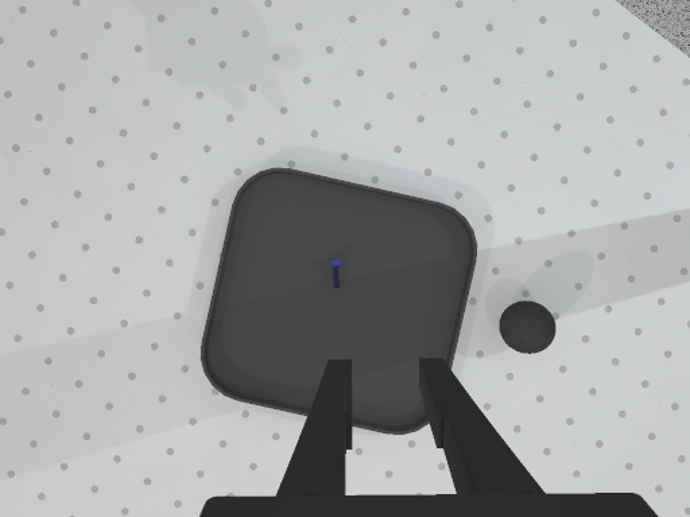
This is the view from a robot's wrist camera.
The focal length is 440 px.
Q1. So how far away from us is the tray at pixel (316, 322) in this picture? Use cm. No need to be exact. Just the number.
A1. 37

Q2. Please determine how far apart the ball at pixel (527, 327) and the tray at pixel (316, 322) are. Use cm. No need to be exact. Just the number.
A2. 17

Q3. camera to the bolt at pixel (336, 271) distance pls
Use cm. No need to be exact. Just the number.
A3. 37

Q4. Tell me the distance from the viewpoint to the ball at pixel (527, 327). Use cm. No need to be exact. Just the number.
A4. 34

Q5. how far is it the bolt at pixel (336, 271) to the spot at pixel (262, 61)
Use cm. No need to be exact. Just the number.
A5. 19

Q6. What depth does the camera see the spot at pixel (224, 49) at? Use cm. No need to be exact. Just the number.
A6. 37

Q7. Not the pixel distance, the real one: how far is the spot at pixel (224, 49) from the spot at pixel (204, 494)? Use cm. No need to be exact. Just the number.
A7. 38

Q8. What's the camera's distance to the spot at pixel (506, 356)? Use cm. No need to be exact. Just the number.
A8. 38

